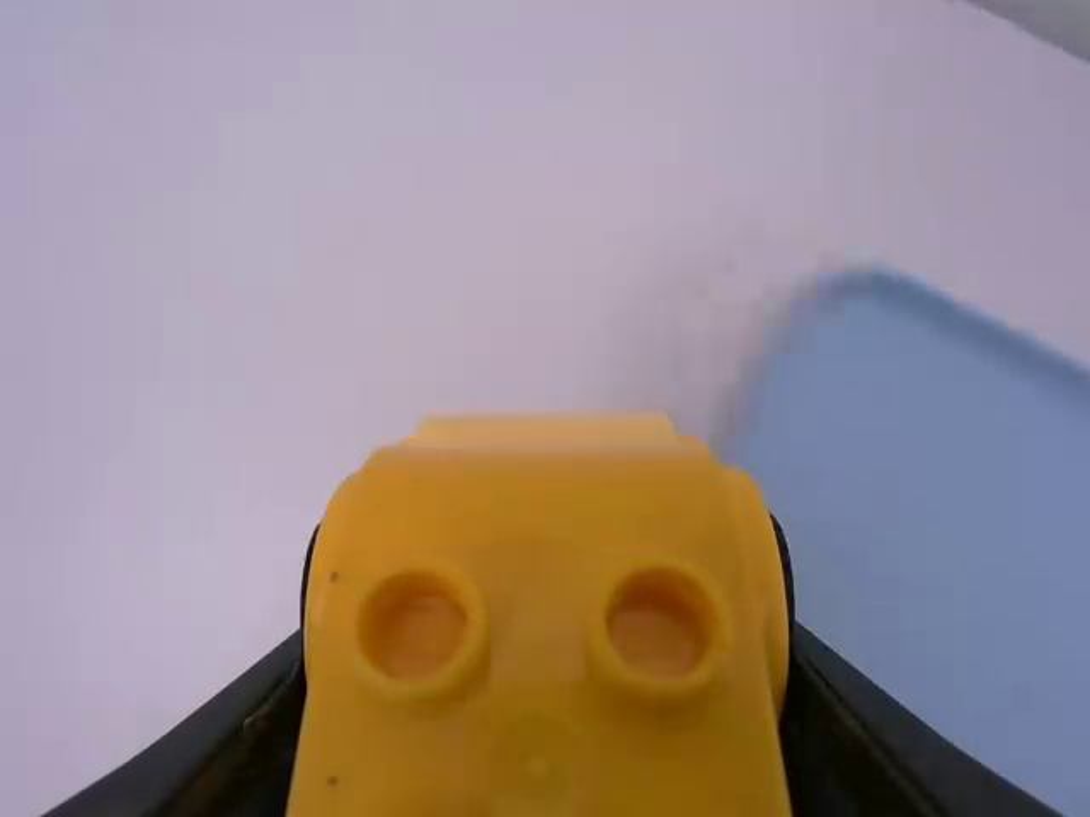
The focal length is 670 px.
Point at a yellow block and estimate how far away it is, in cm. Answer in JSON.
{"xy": [547, 630], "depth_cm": 6.7}
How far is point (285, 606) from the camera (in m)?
0.179
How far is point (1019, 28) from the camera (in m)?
0.272
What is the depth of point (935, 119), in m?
0.252
